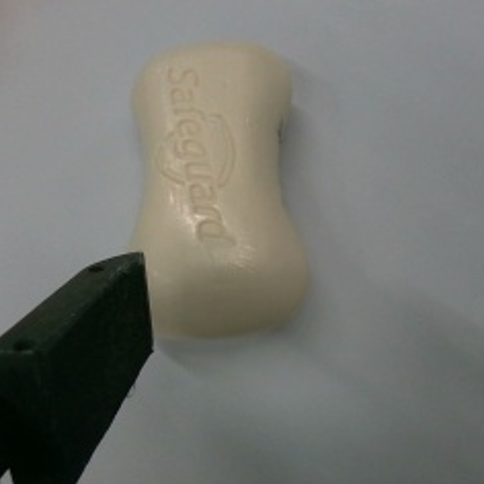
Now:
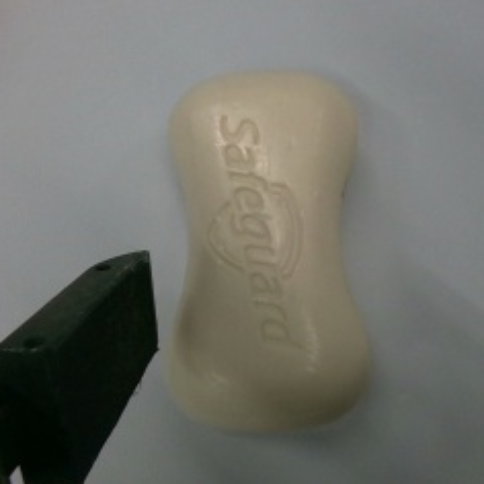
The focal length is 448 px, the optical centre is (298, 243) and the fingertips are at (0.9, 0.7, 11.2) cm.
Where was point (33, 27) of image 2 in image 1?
[24, 38]
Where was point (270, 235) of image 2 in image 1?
[207, 154]
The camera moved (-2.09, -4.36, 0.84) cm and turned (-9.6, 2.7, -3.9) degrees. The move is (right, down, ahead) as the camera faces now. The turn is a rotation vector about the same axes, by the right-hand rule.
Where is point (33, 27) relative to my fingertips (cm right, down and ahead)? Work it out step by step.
In image 1: (24, 38)
Lens distortion: small
With the camera's turn undone = (24, 38) rotated by (9.6, -2.7, 3.9) degrees = (-18, -93)
Shift in y = -93 - 27 = -120 px
Pixels from centre = -93 - 243 = -336 px
Depth = (focal length * move down - pixels from centre * move ahead) / shift = (448 * (-4.36) - (-336) * 0.84) / (-120) = (-1953.28 - (-282.24)) / (-120) = -1671.04 / (-120) = 13.9 cm
Right of the camera = (x - centre x) * depth / focal length = (33 - 298) * 13.9 / 448 = -8.2 cm
Down from the camera = (y - centre y) * depth / focal length = (27 - 243) * 13.9 / 448 = -6.7 cm
From the fingertips = (right, down, depth) - fingertips = (-8.2, -6.7, 13.9) - (0.9, 0.7, 11.2) = (-9.1, -7.4, 2.7) cm
Between the fingers? no
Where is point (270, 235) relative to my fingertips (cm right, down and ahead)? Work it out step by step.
In image 1: (207, 154)
Lens distortion: small
With the camera's turn undone = (207, 154) rotated by (9.6, -2.7, 3.9) degrees = (189, 64)
Shift in y = 64 - 235 = -171 px
Pixels from centre = 64 - 243 = -179 px
Depth = (focal length * move down - pixels from centre * move ahead) / shift = (448 * (-4.36) - (-179) * 0.84) / (-171) = (-1953.28 - (-150.36)) / (-171) = -1802.92 / (-171) = 10.5 cm
Right of the camera = (x - centre x) * depth / focal length = (270 - 298) * 10.5 / 448 = -0.7 cm
Down from the camera = (y - centre y) * depth / focal length = (235 - 243) * 10.5 / 448 = -0.2 cm
From the fingertips = (right, down, depth) - fingertips = (-0.7, -0.2, 10.5) - (0.9, 0.7, 11.2) = (-1.6, -0.9, -0.7) cm
Between the fingers? maybe
